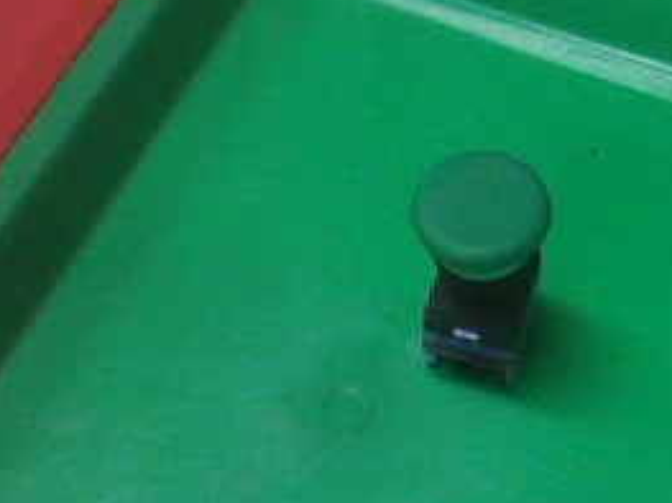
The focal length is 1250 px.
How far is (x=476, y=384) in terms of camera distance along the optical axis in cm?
39.1

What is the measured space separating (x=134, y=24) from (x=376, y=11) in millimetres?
90

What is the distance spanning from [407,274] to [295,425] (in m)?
0.06

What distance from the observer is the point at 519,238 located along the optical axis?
1.080ft

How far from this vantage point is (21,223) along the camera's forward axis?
410mm

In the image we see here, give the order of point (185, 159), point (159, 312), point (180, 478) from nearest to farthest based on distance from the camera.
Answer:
point (180, 478) → point (159, 312) → point (185, 159)

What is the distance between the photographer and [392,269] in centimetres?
41.6

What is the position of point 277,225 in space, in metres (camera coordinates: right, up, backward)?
(-0.019, 0.008, -0.429)

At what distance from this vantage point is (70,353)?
409 mm

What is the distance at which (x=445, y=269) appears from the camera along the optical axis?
355 mm

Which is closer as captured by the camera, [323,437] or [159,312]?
[323,437]

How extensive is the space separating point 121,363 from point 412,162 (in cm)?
12.0

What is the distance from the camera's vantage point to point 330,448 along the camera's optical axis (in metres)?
0.38

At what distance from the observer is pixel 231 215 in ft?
1.42

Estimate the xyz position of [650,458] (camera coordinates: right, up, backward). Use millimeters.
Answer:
(95, -63, -371)

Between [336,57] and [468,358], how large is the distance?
0.14 meters

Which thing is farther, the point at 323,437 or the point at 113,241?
the point at 113,241

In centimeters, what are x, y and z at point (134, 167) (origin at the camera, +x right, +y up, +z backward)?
(-6.8, 2.8, -44.5)

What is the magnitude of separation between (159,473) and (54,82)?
13.6 centimetres

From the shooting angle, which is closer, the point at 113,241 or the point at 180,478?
the point at 180,478

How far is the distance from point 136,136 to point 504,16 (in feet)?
0.46

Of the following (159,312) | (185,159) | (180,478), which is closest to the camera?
(180,478)

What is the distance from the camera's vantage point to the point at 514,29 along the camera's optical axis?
0.47m
